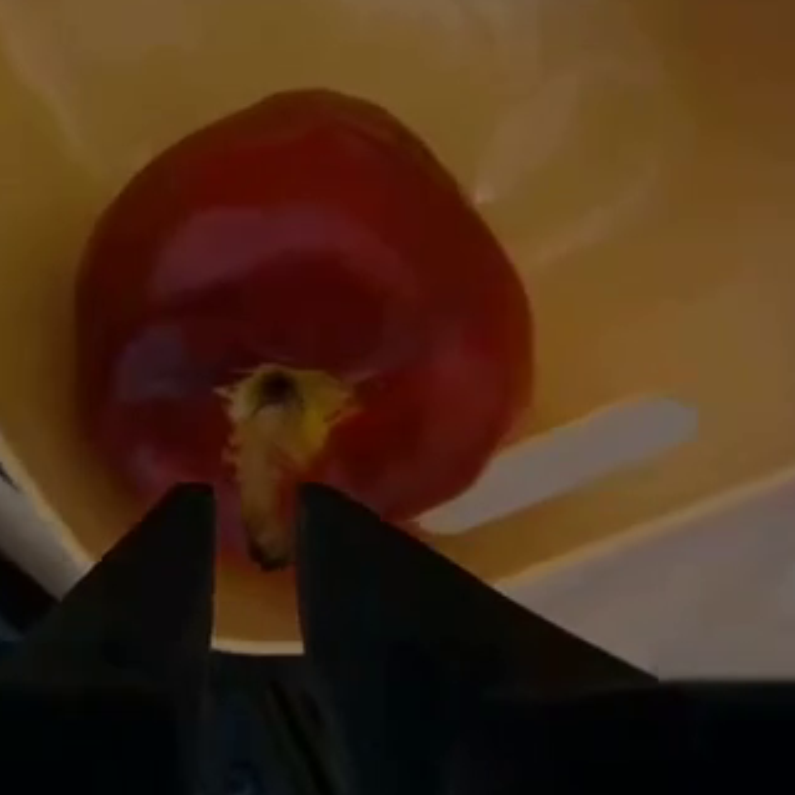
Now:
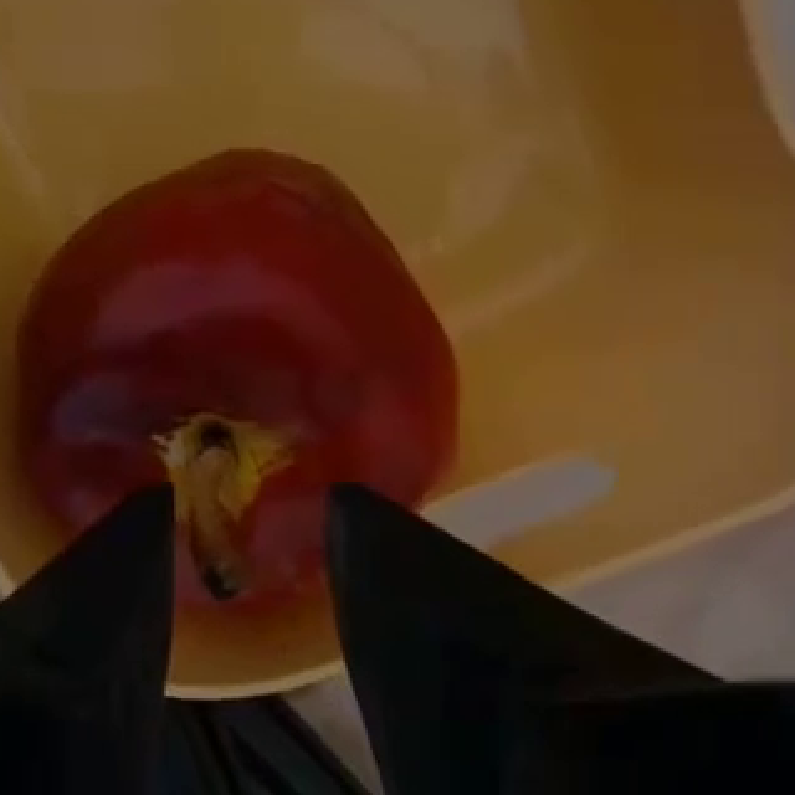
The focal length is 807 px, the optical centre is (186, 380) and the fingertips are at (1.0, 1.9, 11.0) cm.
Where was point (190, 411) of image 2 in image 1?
[253, 362]
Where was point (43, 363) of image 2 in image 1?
[101, 321]
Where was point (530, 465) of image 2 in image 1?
[607, 406]
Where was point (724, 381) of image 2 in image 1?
out of view
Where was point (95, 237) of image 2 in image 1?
[149, 187]
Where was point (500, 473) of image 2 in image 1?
[577, 416]
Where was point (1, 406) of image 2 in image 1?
[58, 368]
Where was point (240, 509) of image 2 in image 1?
[307, 459]
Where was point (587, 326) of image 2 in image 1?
[661, 259]
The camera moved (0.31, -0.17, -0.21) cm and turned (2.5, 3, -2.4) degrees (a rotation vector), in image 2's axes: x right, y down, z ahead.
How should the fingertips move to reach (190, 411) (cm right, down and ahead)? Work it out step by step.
Match in image 1: (253, 362)
Lens distortion: small
With the camera's turn undone = (253, 362) rotated by (-2.5, -3, 2.4) degrees = (211, 399)
Parallax in x = 211 - 190 = 21 px
Pixels from centre = 211 - 186 = 25 px
Depth = (focal length * move right - pixels from centre * move ahead) / parallax = (807 * 0.31 - 25 * (-0.21)) / 21 = (250.17 - (-5.25)) / 21 = 255.42 / 21 = 12.2 cm
Right of the camera = (x - centre x) * depth / focal length = (190 - 186) * 12.2 / 807 = 0.1 cm
Down from the camera = (y - centre y) * depth / focal length = (411 - 380) * 12.2 / 807 = 0.5 cm
From the fingertips = (right, down, depth) - fingertips = (0.1, 0.5, 12.2) - (1.0, 1.9, 11.0) = (-0.9, -1.4, 1.2) cm
Between the fingers? no
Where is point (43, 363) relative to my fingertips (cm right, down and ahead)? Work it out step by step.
Match in image 1: (101, 321)
Lens distortion: small
With the camera's turn undone = (101, 321) rotated by (-2.5, -3, 2.4) degrees = (60, 352)
Parallax in x = 60 - 43 = 17 px
Pixels from centre = 60 - 186 = -126 px
Depth = (focal length * move right - pixels from centre * move ahead) / parallax = (807 * 0.31 - (-126) * (-0.21)) / 17 = (250.17 - 26.46) / 17 = 223.71 / 17 = 13.2 cm
Right of the camera = (x - centre x) * depth / focal length = (43 - 186) * 13.2 / 807 = -2.3 cm
Down from the camera = (y - centre y) * depth / focal length = (363 - 380) * 13.2 / 807 = -0.3 cm
From the fingertips = (right, down, depth) - fingertips = (-2.3, -0.3, 13.2) - (1.0, 1.9, 11.0) = (-3.3, -2.2, 2.2) cm
Between the fingers? no
